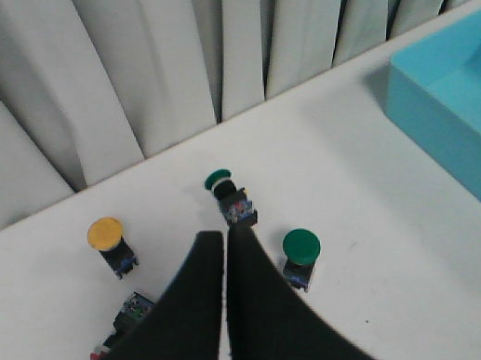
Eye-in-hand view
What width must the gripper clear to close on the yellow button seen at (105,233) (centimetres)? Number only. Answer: 3.7
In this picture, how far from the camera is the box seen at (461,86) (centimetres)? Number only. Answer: 66.9
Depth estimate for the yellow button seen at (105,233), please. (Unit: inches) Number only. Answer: 19.4
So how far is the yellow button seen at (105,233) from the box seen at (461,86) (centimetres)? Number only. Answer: 53.1
